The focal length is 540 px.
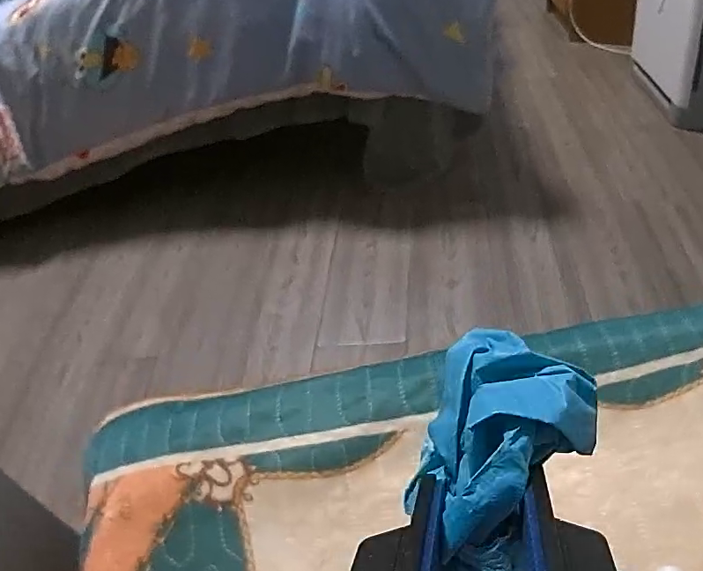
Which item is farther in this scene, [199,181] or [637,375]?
[199,181]

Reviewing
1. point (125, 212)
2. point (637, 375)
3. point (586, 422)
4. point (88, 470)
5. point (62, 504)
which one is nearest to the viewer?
point (586, 422)

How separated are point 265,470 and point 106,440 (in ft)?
0.442

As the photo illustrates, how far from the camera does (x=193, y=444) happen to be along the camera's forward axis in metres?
0.311

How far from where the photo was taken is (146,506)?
0.287m

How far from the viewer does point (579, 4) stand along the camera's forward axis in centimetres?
142.4

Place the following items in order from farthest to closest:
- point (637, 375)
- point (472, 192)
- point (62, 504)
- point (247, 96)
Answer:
point (472, 192), point (247, 96), point (62, 504), point (637, 375)

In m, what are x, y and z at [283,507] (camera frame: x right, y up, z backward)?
(-0.042, -0.119, -0.279)

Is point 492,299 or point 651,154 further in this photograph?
point 651,154

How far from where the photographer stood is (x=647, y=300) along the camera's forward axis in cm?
64.8

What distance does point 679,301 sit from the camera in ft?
2.087

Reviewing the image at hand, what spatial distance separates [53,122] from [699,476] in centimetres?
109.9

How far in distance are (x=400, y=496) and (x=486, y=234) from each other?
1.925 ft

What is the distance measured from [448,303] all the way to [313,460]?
1.460 ft

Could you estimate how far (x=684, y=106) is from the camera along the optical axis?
0.976 metres

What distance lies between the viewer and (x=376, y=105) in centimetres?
81.8

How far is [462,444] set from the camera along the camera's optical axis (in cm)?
11.4

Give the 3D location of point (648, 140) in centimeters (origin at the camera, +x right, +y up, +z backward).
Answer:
(59.3, 32.0, -97.4)

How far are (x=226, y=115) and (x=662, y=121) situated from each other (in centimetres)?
91.2

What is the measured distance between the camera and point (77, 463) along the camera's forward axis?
24.63 inches

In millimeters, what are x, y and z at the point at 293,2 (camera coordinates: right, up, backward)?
(-108, 422, -736)

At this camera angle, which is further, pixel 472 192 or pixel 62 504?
pixel 472 192

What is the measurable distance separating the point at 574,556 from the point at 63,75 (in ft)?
3.487
